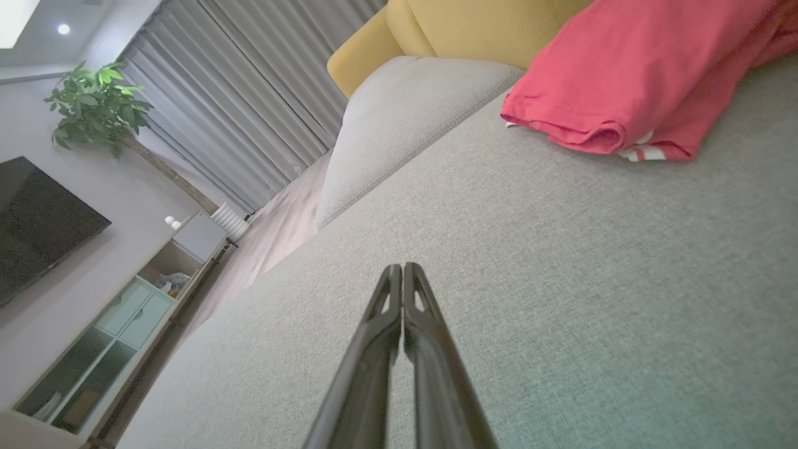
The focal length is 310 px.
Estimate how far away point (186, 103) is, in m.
3.261
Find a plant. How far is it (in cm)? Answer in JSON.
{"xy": [93, 103], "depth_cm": 238.4}
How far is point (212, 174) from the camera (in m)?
3.684
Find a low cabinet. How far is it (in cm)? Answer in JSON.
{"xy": [124, 312], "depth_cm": 186.6}
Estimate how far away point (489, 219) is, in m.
0.227
